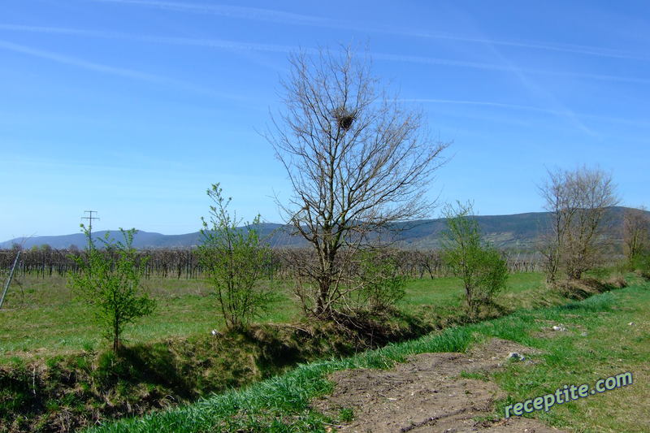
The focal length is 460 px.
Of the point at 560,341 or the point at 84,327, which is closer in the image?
the point at 560,341

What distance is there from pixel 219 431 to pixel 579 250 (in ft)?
102

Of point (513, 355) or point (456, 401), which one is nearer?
point (456, 401)

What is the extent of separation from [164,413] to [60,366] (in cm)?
364

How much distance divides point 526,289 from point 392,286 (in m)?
14.7

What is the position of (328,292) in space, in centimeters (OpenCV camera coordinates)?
(10, 211, 1273)

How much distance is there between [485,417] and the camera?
4.82 metres

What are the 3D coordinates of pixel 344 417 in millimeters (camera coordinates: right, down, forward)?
(207, 2185, 4953)

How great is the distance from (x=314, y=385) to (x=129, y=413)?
4.05 metres

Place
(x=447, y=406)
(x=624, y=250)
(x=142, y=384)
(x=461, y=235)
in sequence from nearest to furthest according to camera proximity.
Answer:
(x=447, y=406)
(x=142, y=384)
(x=461, y=235)
(x=624, y=250)

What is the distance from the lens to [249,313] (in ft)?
36.6

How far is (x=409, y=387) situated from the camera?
6.03 m

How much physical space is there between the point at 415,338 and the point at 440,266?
3610cm

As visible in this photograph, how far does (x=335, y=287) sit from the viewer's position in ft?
41.0

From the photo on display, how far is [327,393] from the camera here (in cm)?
574

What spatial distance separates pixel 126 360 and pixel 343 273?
5952 mm

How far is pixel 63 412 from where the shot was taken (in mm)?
7473

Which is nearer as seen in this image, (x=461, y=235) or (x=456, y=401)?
(x=456, y=401)

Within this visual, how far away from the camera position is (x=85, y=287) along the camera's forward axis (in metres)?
8.71

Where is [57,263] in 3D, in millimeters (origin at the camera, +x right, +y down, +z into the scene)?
(-22164, 3901, 37812)

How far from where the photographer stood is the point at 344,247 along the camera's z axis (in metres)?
13.2

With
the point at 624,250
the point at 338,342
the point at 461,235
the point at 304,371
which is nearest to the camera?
the point at 304,371

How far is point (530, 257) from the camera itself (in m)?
67.4
